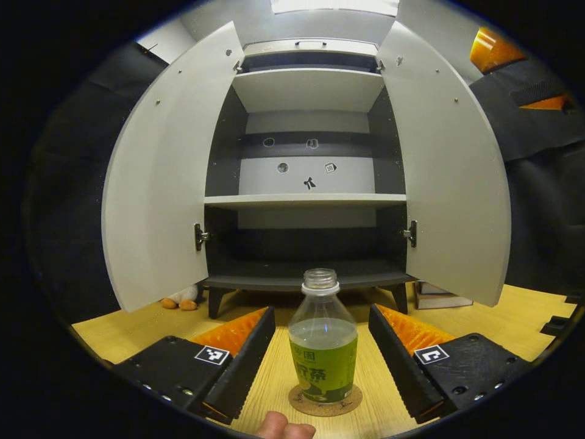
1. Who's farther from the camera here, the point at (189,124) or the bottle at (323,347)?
the point at (189,124)
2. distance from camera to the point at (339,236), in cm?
62.3 centimetres
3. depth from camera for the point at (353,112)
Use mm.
624 millimetres
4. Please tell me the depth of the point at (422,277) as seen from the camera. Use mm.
303 millimetres
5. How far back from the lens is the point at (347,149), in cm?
62.8 centimetres
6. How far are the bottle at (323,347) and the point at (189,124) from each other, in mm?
410 millimetres
